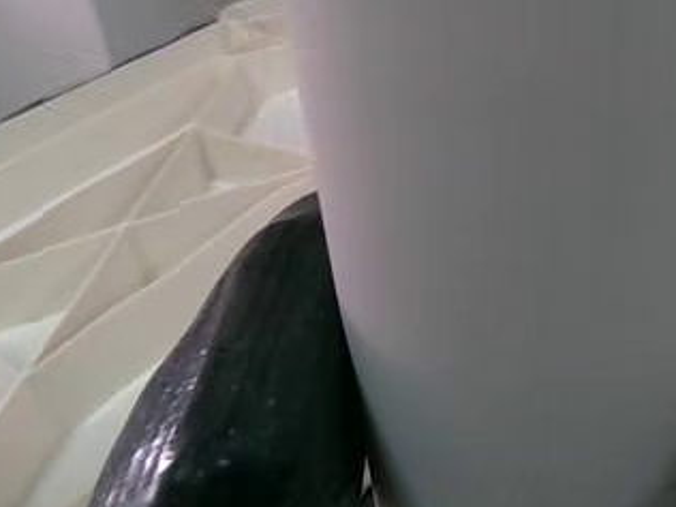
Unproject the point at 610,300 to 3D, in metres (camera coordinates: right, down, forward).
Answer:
(0.018, 0.003, 0.056)

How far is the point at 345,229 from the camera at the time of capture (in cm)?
6.2

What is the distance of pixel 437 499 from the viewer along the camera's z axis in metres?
0.071

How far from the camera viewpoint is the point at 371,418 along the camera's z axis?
7.2 cm

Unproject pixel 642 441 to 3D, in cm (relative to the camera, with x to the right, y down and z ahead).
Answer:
(2.3, 1.4, 6.4)

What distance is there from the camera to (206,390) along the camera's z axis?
0.063 meters

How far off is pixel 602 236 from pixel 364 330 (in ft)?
0.066

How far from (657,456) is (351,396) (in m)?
0.024

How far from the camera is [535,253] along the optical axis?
55 millimetres

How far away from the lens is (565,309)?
0.186 ft

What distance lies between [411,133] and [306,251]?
2.0cm

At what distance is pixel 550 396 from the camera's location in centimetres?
6.1

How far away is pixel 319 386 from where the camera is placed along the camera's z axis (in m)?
0.065

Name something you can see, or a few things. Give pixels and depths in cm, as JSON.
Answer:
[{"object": "white table leg", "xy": [550, 67], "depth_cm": 5.0}]
